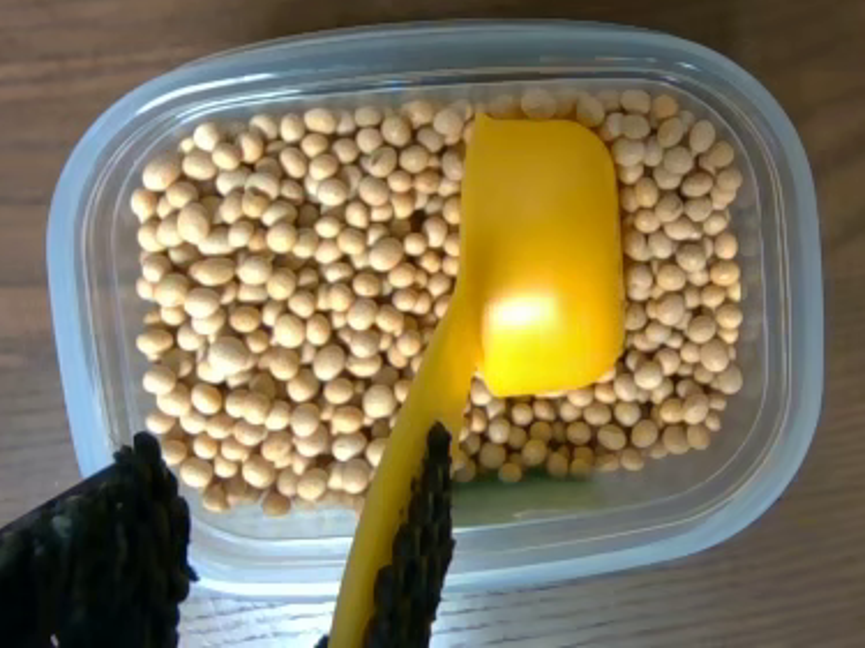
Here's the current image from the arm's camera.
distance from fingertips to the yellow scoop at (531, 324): 2 in
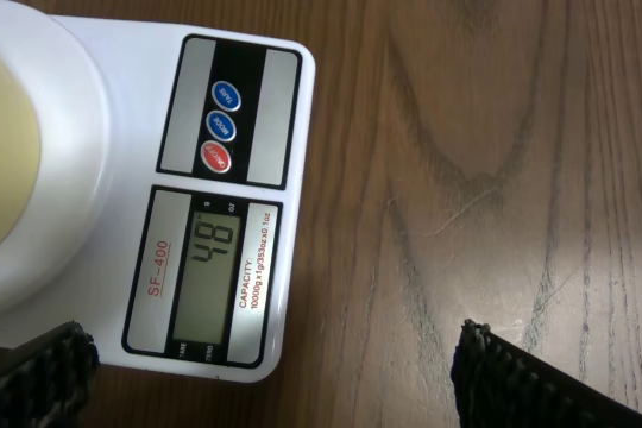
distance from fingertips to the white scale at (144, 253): 3 in
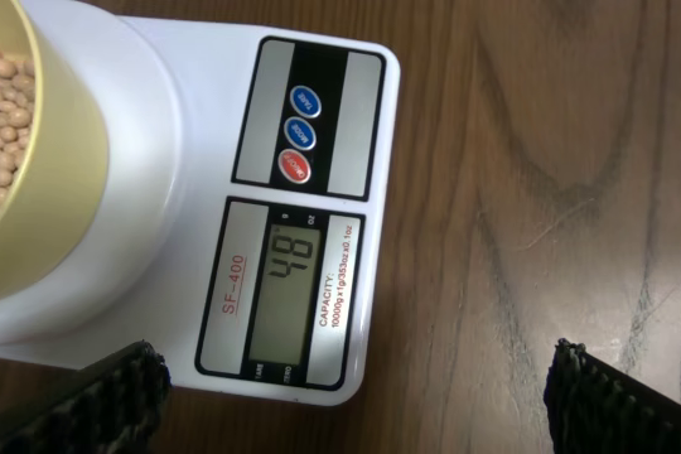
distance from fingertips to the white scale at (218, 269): 3 in
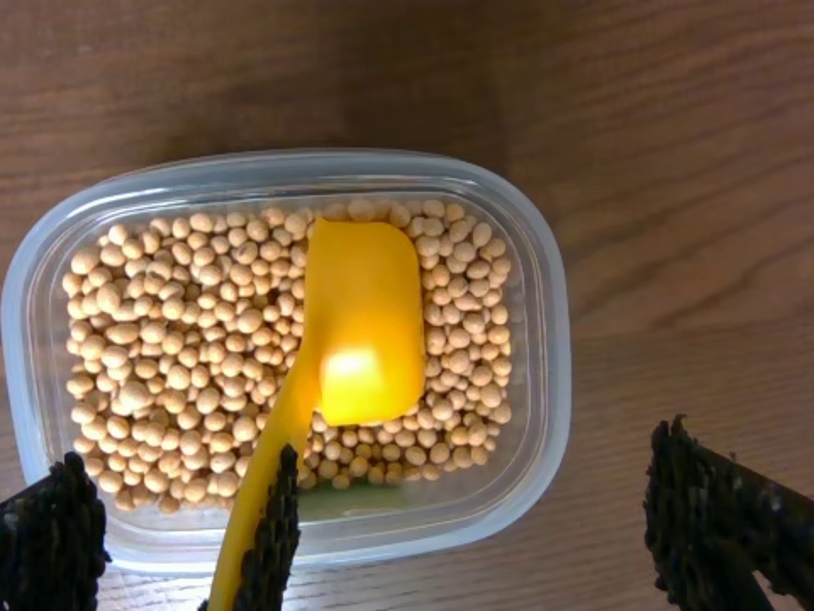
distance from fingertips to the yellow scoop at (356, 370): 2 in
